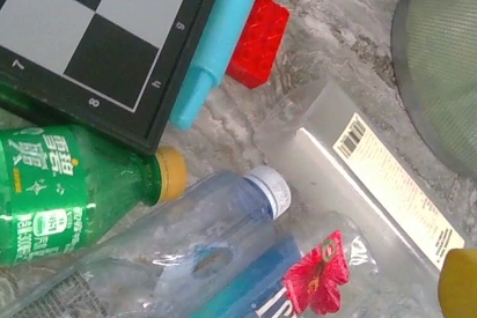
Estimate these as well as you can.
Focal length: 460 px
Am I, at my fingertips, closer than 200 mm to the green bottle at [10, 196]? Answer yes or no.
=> Yes.
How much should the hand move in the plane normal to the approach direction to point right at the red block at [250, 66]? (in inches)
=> Right by 1.1 in; down by 1.4 in.
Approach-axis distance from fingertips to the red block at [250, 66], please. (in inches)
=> Roughly 8.7 in.
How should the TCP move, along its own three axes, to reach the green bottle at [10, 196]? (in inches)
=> Left by 3.1 in; down by 1.5 in; forward by 3.1 in.
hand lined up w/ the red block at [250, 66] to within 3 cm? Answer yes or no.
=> No.
